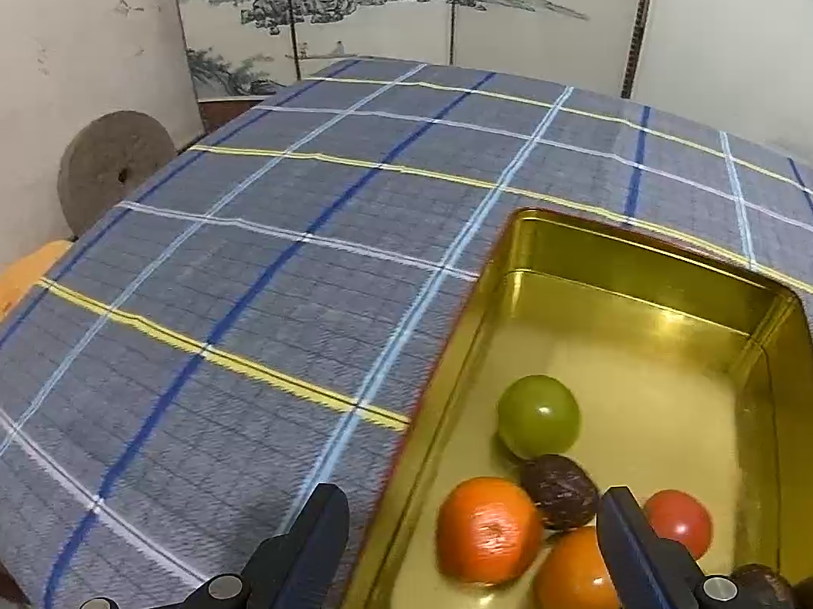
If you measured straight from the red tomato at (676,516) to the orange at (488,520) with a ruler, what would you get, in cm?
About 7.5 centimetres
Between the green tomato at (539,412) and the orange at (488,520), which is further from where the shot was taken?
The green tomato
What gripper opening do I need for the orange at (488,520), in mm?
About 37 millimetres
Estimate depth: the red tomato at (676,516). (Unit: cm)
About 16.6 centimetres
